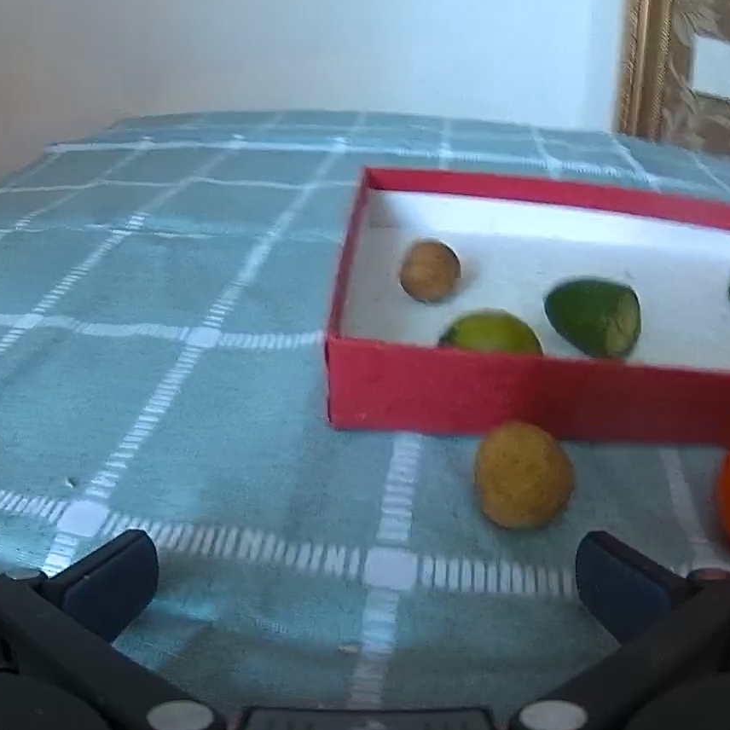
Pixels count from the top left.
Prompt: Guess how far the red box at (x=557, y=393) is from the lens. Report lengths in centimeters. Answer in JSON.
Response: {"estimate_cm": 18.5}

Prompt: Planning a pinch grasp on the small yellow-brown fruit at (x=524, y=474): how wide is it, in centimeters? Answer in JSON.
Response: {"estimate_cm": 2.6}

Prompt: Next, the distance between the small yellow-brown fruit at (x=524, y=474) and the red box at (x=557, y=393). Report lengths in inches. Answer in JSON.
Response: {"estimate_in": 1.5}

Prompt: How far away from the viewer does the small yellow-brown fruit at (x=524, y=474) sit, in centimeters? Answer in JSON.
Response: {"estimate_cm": 15.8}

